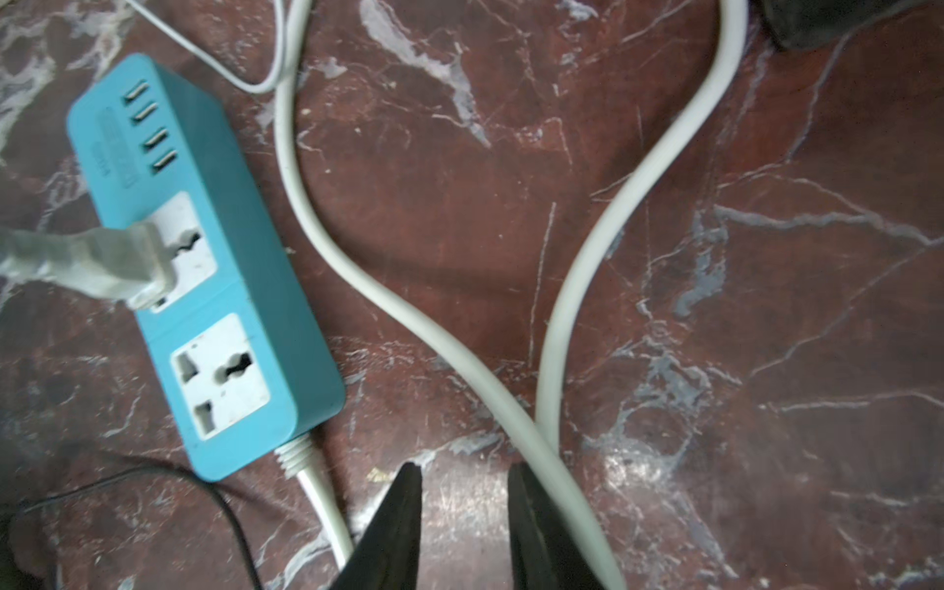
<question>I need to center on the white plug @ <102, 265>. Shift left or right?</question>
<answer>Confirmed: left.</answer>
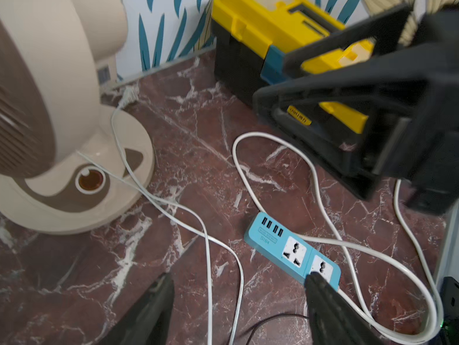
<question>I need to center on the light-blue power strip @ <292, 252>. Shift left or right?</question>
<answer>Confirmed: right.</answer>
